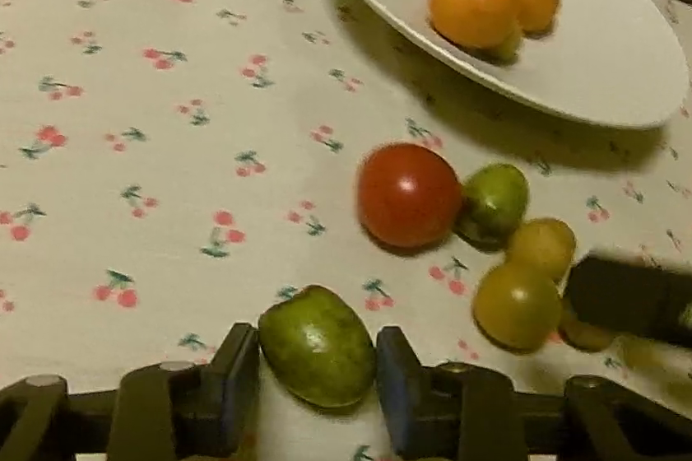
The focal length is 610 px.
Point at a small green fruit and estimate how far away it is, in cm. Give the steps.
Pixel: (318, 349)
Endpoints: (291, 298), (349, 406)
Apparent size = √((349 − 291)² + (406 − 298)²) = 123 px
Real size ≈ 3.2 cm
Depth = focal length × real size ÷ apparent size = 610 × 3.2 ÷ 123 = 15.9 cm
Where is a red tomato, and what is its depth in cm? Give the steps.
Pixel: (410, 193)
Endpoints: (409, 143), (409, 249)
Apparent size = 249 − 143 = 106 px
Real size ≈ 3.6 cm
Depth = focal length × real size ÷ apparent size = 610 × 3.6 ÷ 106 = 20.7 cm
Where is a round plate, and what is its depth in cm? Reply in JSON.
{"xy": [611, 63], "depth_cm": 30.6}
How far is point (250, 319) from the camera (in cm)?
18.8
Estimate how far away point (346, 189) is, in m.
0.227
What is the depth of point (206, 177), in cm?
21.8
